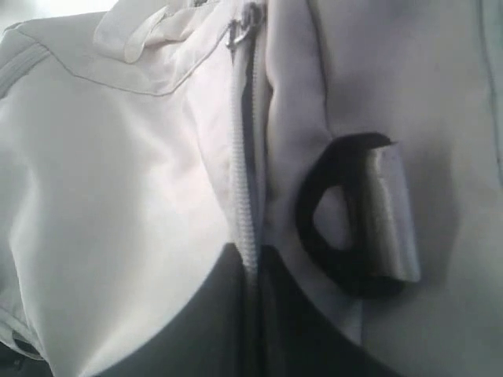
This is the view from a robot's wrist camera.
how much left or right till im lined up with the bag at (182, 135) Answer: 45 mm left
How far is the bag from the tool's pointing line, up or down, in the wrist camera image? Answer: 2 mm up
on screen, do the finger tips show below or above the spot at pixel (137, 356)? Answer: above
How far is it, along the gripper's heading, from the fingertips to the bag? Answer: 162 mm
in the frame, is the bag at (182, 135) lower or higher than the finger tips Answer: higher
